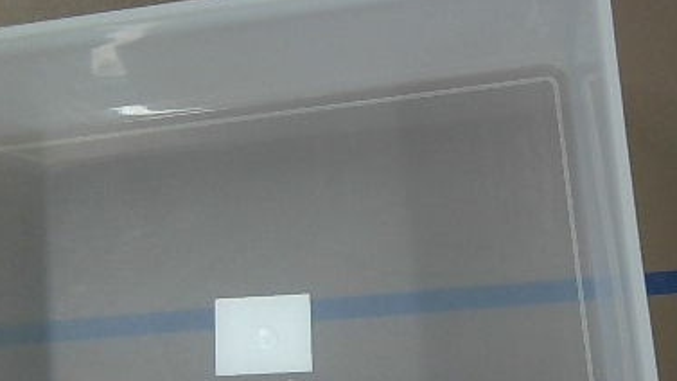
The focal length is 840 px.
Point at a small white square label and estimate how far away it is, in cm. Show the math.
Location: (264, 335)
Edges: (215, 337), (311, 333)
Apparent size = sqrt((311 - 215)^2 + (337 - 333)^2) = 96 px
True size ≈ 4.6 cm
Distance from the camera = focal length * true size / apparent size = 840 * 4.6 / 96 = 40.2 cm
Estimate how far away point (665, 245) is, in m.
0.368
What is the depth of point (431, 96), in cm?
38.6
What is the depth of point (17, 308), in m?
0.398
